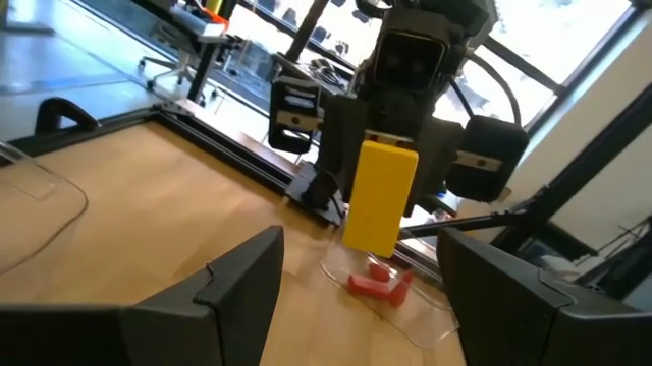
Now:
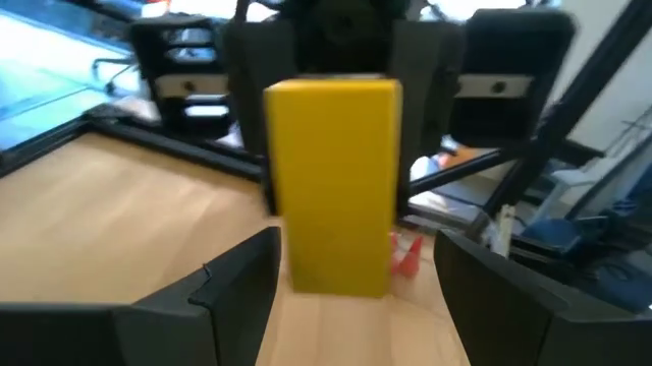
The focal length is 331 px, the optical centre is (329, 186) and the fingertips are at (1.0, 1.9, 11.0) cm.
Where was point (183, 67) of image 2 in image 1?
[292, 107]
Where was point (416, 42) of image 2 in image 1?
[434, 130]
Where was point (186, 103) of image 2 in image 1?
[286, 127]
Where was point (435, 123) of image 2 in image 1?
[437, 175]
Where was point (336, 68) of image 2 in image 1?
[387, 131]
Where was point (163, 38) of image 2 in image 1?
[286, 88]
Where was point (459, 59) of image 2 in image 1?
[458, 142]
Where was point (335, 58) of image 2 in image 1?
[387, 125]
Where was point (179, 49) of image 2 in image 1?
[294, 97]
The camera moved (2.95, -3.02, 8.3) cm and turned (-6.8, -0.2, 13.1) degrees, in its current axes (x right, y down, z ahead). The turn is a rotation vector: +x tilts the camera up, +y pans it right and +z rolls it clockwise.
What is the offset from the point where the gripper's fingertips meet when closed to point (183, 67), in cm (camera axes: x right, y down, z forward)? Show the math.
Same point in image 1: (292, 107)
Lens distortion: small
Without the rotation = (292, 107) rotated by (6.8, 0.2, -13.1) degrees = (270, 75)
Parallax in x = 270 - 183 = 87 px
Pixels from centre = 270 - 329 = -59 px
Depth = (focal length · move right - pixels from centre · move ahead) / parallax = (331 · 2.95 - (-59) · 8.3) / 87 = (976.45 - (-489.7)) / 87 = 1466.15 / 87 = 16.9 cm
Right of the camera = (x - centre x) · depth / focal length = (183 - 329) · 16.9 / 331 = -7.5 cm
Down from the camera = (y - centre y) · depth / focal length = (67 - 186) · 16.9 / 331 = -6.1 cm
From the fingertips = (right, down, depth) - fingertips = (-7.5, -6.1, 16.9) - (1.0, 1.9, 11.0) = (-8.5, -8.0, 5.9) cm
Would the fingertips close on that exact spot? no
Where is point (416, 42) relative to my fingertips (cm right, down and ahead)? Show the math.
Same point in image 1: (434, 130)
Lens distortion: too large to triangulate
Depth by eye ≈ 13.2 cm
Right of the camera = (x - centre x) · depth / focal length = (416 - 329) · 13.2 / 331 = 3.5 cm
Down from the camera = (y - centre y) · depth / focal length = (42 - 186) · 13.2 / 331 = -5.7 cm
From the fingertips = (right, down, depth) - fingertips = (3.5, -5.7, 13.2) - (1.0, 1.9, 11.0) = (2.5, -7.6, 2.2) cm
Would the fingertips close on that exact spot? no
